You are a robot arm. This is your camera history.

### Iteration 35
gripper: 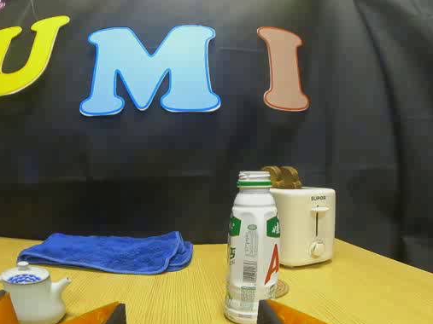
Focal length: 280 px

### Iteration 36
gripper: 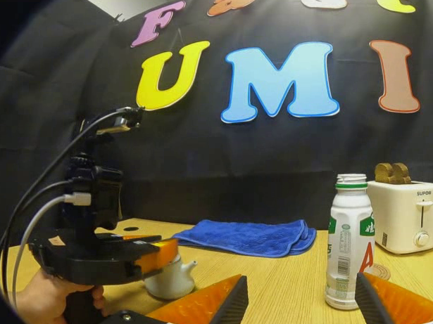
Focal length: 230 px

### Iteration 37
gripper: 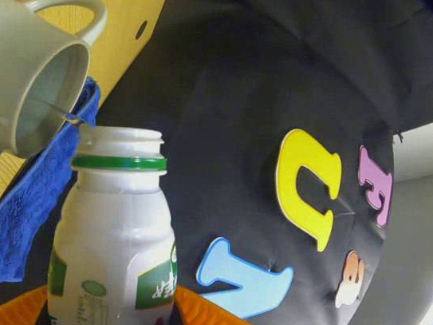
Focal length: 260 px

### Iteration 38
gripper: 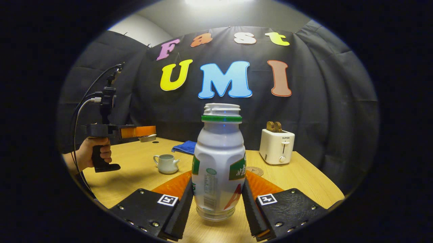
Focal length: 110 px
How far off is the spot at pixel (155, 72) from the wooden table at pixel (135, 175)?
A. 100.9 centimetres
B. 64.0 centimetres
A.

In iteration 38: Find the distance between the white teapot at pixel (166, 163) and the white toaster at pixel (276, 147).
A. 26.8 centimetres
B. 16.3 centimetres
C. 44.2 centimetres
C.

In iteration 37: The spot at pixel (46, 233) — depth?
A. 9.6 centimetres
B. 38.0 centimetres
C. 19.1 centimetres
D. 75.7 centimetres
B.

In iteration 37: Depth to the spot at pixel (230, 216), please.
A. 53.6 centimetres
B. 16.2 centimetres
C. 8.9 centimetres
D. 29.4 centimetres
A.

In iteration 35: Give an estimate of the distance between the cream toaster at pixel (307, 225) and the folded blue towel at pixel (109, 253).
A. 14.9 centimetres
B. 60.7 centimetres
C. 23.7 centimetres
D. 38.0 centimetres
D.

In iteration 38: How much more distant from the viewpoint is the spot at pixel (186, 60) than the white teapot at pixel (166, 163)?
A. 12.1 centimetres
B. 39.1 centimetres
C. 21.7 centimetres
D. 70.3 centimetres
B.

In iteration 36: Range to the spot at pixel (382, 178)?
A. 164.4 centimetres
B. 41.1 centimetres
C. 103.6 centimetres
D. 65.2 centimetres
B.

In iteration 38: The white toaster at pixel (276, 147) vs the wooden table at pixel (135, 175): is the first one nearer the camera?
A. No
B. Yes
A.

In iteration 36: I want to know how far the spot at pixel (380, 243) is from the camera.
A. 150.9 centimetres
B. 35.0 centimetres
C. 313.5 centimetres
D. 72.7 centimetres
B.

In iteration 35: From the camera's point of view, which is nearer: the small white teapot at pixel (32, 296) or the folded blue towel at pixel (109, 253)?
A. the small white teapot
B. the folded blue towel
A.

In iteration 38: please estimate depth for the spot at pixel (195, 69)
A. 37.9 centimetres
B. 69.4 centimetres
B.

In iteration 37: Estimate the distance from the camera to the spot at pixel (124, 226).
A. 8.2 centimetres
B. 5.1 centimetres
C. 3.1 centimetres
A.

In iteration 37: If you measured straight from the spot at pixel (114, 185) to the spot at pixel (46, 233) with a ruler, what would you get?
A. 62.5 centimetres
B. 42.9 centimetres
B.

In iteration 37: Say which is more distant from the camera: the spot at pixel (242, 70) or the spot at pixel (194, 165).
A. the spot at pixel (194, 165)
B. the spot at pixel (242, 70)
B.

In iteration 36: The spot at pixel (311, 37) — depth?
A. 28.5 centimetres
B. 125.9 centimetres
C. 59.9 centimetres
C.

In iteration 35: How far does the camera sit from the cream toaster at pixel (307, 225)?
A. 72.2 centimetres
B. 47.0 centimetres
B.

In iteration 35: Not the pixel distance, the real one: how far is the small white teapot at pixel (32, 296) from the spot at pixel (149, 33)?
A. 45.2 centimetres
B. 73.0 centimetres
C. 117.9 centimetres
B.

